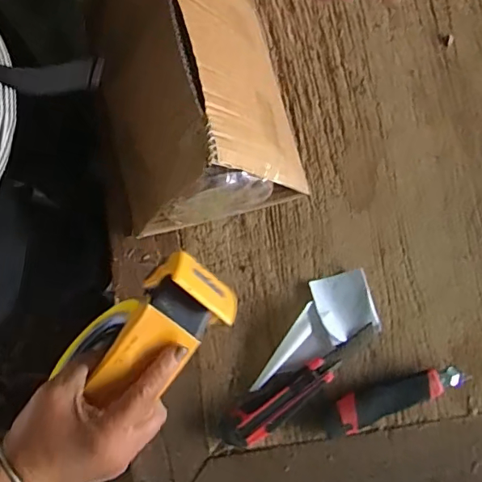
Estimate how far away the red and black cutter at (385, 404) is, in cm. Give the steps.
Edges: (325, 429), (460, 370)
Physical size across the view ~ 16.7 cm
Size in pixels = sqrt((460 - 325)**2 + (429 - 370)**2) = 147 px
Focal length ~ 470 px
Depth = focal length * physical size / size in pixels = 470 * 16.7 / 147 = 53.4 cm
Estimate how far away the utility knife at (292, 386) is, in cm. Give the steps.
Edges: (223, 443), (374, 325)
Physical size across the view ~ 21.5 cm
Size in pixels = sqrt((374 - 223)**2 + (443 - 325)**2) = 192 px
Depth = focal length * physical size / size in pixels = 470 * 21.5 / 192 = 52.6 cm
